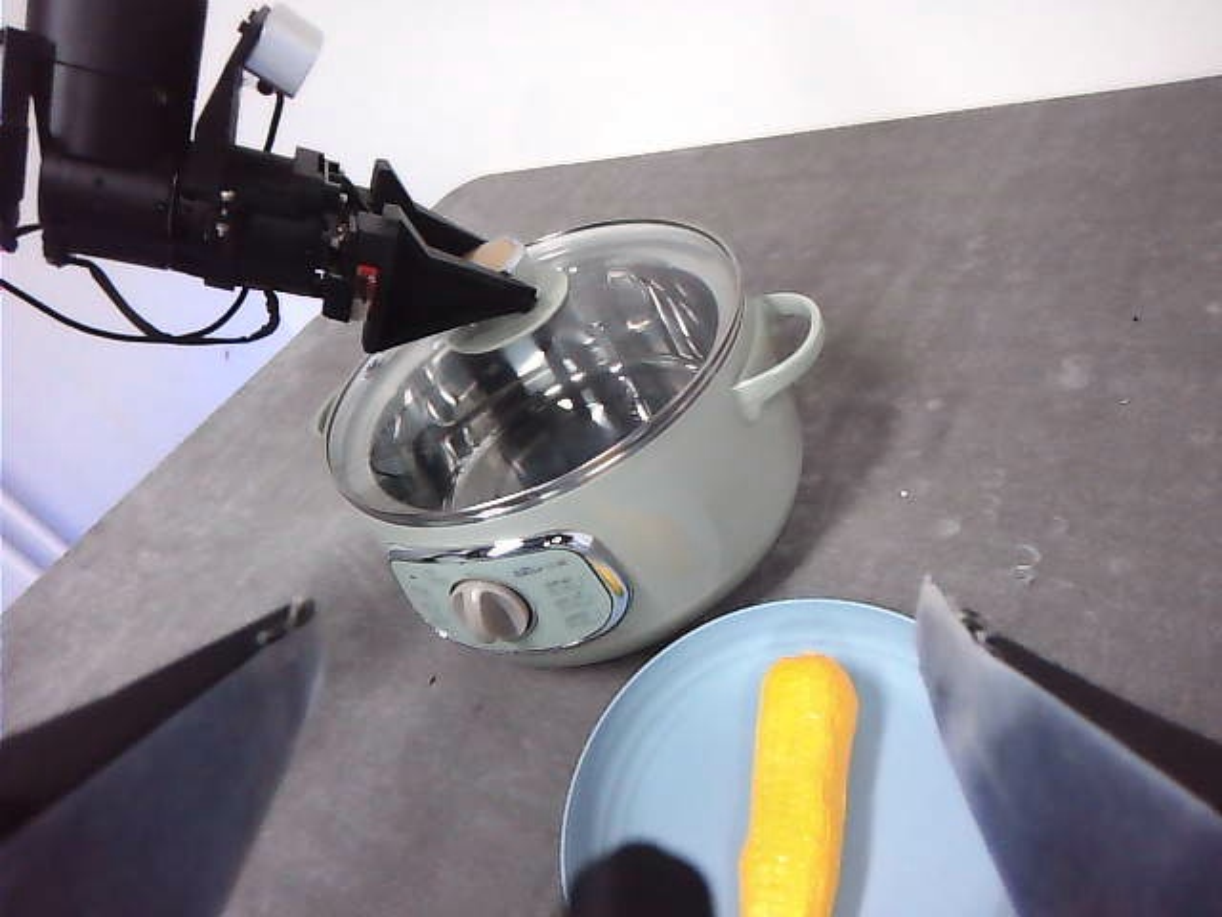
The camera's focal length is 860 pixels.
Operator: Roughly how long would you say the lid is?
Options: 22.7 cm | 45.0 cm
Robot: 22.7 cm
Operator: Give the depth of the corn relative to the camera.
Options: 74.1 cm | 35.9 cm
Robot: 35.9 cm
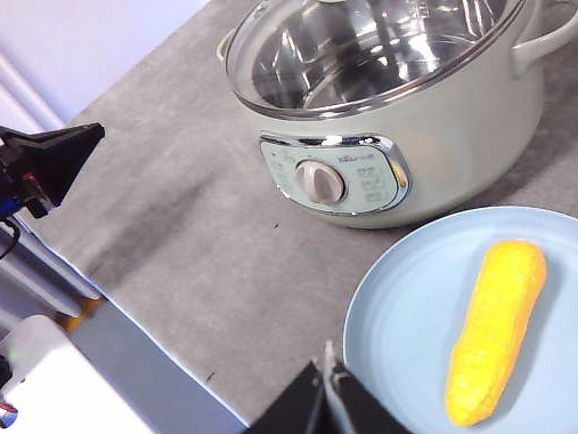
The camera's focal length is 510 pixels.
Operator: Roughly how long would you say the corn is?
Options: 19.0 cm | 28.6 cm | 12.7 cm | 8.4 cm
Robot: 12.7 cm
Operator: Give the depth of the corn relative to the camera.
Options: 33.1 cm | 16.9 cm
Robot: 33.1 cm
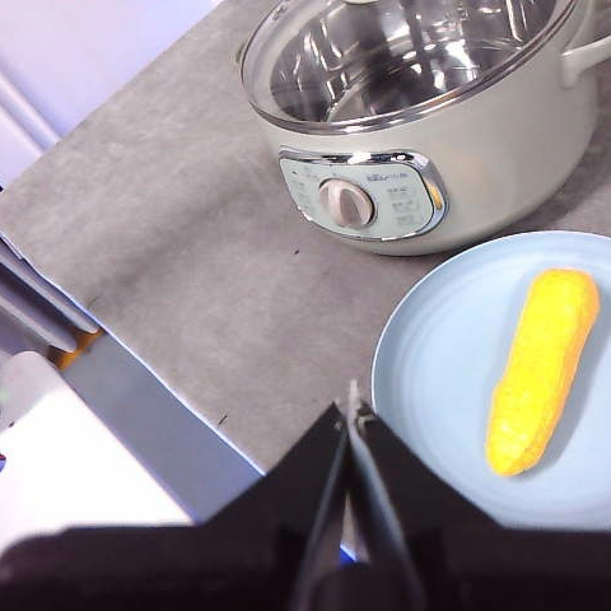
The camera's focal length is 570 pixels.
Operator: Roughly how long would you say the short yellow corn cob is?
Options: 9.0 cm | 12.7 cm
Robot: 12.7 cm
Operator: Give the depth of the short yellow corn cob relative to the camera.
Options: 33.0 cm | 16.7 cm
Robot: 33.0 cm
